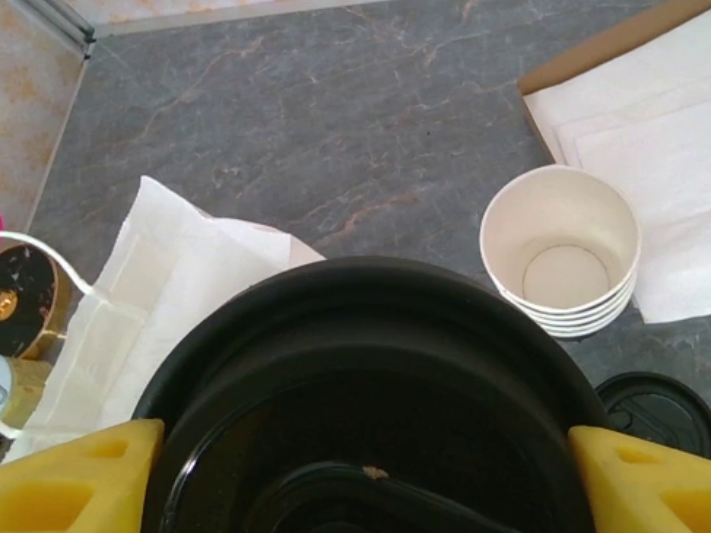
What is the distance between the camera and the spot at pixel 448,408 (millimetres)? 86mm
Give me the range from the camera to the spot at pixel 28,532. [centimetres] 6.9cm
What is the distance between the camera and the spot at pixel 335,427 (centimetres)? 9.0cm
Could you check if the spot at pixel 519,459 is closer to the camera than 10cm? yes
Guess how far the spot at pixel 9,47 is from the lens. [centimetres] 78.0cm
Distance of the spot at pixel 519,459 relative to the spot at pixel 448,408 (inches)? 0.5in
